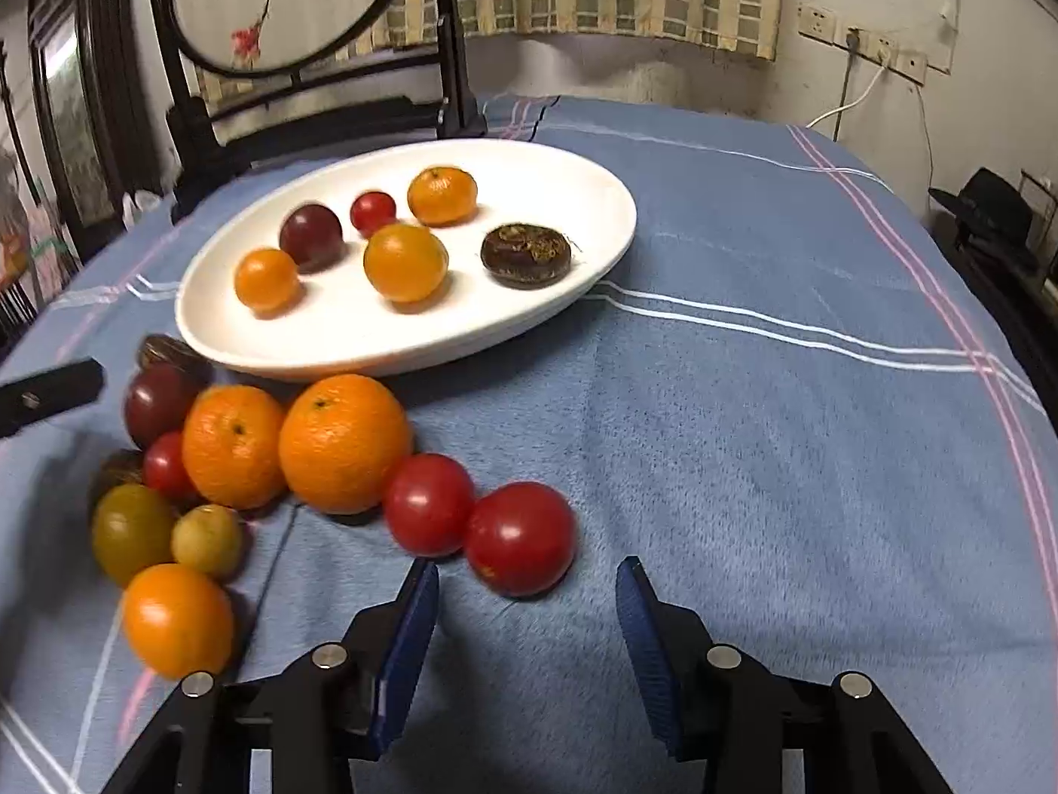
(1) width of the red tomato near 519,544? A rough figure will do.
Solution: 30 mm
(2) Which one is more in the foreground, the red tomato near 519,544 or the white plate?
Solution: the red tomato
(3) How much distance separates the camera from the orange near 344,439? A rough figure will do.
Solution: 127 mm
